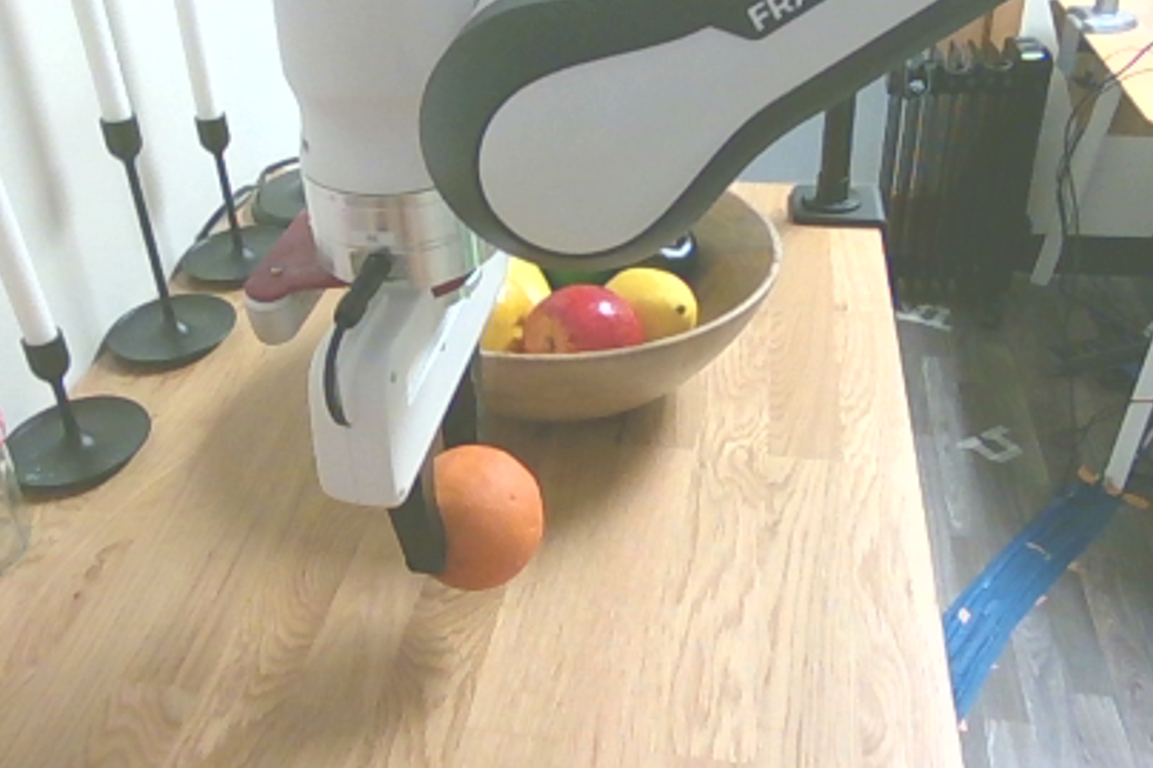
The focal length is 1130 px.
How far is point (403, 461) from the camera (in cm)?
48.0
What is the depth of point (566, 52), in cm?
34.0
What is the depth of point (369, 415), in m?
0.455
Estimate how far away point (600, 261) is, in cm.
37.5
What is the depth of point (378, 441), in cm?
45.9
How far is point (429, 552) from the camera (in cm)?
57.8
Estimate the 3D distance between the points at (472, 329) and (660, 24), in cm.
26.2
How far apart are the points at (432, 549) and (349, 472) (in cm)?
12.3
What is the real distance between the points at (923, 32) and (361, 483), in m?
0.278
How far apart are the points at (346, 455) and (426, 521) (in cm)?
10.7
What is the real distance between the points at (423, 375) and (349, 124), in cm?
11.8
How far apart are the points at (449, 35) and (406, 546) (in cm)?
27.3
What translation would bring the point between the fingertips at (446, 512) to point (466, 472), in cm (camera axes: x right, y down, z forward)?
1.0, -1.8, 2.1
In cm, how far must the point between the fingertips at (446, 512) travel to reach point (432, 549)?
4.0
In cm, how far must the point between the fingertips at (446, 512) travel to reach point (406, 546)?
4.0
